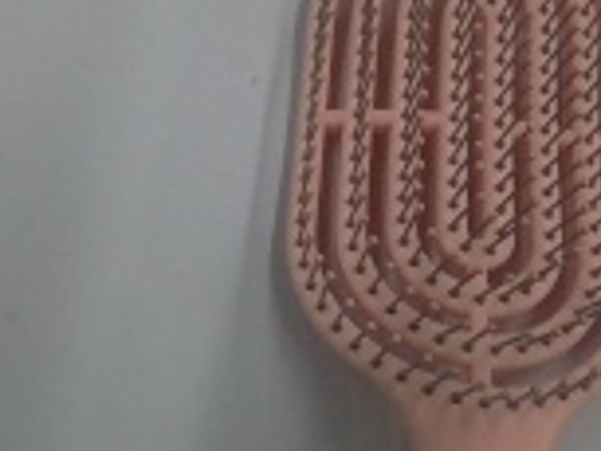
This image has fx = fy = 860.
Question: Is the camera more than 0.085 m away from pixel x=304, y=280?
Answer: Yes

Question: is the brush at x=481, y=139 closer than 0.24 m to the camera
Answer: Yes

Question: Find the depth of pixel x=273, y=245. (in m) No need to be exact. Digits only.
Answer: 0.18

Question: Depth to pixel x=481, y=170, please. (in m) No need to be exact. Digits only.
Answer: 0.17

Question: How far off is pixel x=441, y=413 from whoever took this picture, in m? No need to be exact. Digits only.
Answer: 0.15

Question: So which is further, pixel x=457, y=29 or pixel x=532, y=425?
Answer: pixel x=457, y=29

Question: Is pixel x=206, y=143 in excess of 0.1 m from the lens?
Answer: Yes

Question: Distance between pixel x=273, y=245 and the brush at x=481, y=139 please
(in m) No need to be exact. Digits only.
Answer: 0.05

